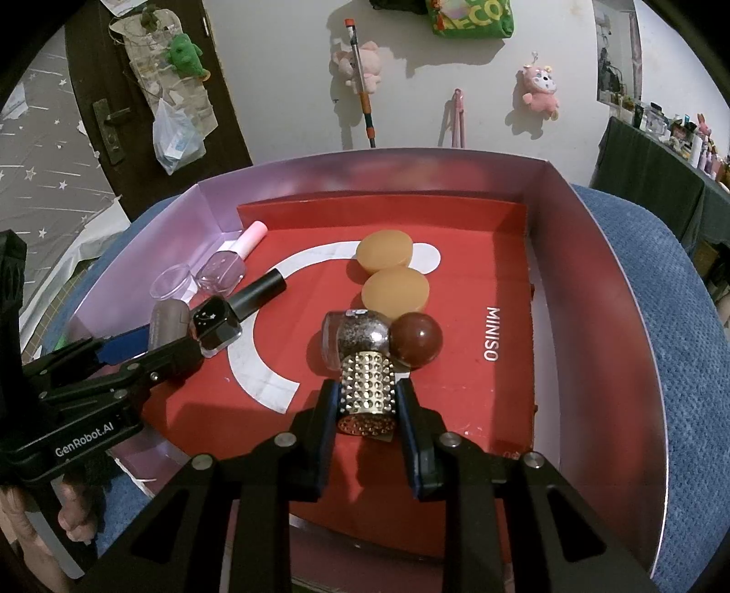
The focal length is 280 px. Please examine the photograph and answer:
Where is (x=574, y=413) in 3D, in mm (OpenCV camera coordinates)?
(92, 42, 93)

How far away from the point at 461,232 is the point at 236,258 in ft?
0.575

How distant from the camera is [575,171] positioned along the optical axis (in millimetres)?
960

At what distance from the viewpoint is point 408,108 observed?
966mm

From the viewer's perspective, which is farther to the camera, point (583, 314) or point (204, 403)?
point (204, 403)

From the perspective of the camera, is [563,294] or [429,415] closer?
[429,415]

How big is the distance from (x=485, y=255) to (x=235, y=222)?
0.795ft

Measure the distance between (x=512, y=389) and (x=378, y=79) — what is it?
1.212 m

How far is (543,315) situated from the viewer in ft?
0.464

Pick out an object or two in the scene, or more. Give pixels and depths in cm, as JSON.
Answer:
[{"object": "studded tube", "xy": [367, 386], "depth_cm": 11.2}, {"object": "glitter jar", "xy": [361, 335], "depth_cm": 12.9}]

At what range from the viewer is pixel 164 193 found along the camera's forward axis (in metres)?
0.760

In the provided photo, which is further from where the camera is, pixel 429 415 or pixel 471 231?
pixel 471 231

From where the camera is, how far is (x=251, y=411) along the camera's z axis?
13.8 cm

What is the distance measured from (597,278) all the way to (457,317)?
0.081 meters

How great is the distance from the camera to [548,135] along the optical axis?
87.8 centimetres

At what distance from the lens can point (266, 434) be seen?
0.418 feet

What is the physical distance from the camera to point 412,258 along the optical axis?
0.617 ft

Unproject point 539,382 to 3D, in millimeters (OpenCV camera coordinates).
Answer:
(87, 33, 118)
